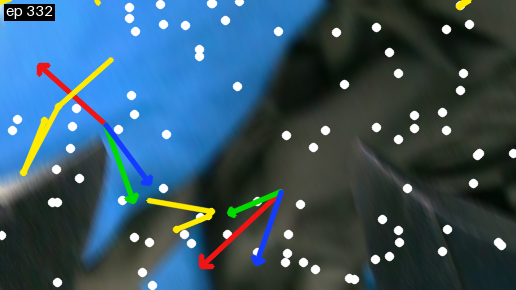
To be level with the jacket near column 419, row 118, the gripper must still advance 0.066 m.
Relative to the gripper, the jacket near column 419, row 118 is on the right.
